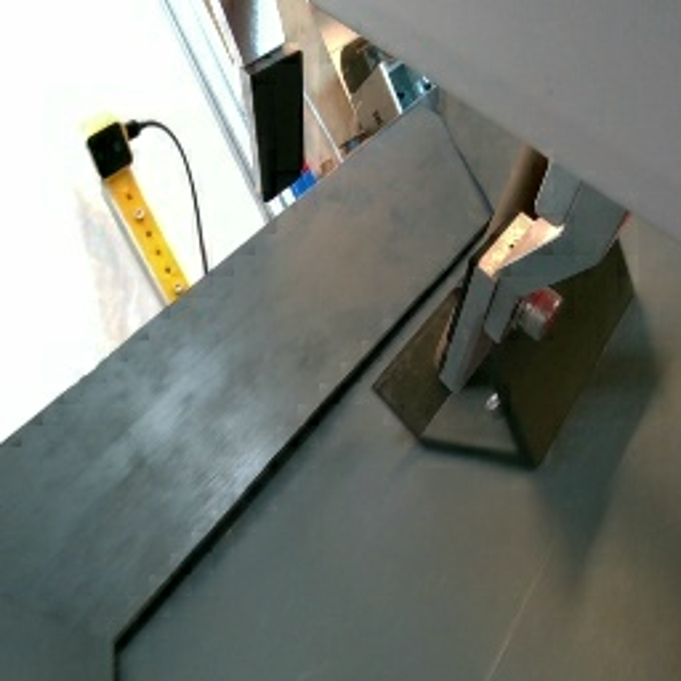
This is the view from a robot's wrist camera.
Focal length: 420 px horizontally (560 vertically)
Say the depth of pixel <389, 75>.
Somewhere near 112 inches.
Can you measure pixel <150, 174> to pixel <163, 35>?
They're about 6 inches apart.
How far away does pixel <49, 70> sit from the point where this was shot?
20 inches, roughly.
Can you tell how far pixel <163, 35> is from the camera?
Roughly 22 inches.
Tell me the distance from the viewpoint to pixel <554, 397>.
About 8 inches.
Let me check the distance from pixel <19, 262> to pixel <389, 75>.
Around 110 inches, point to point.
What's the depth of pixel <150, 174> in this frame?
Looks like 22 inches.
